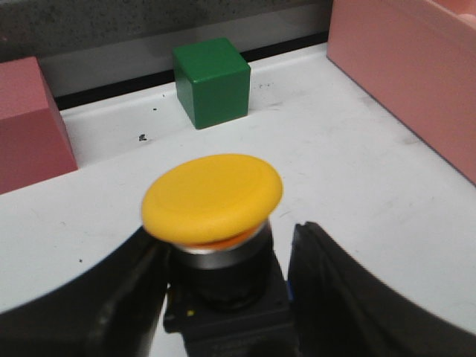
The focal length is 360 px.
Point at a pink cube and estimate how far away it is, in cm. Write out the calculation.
Pixel: (35, 146)
Edges: (3, 63), (39, 181)
Size in the image = √((39 - 3)² + (181 - 63)²) = 123 px
True size ≈ 8.3 cm
Depth = focal length · true size / size in the image = 360 · 8.3 / 123 = 24.3 cm
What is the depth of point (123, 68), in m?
0.316
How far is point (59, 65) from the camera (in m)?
0.288
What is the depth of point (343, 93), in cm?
34.1
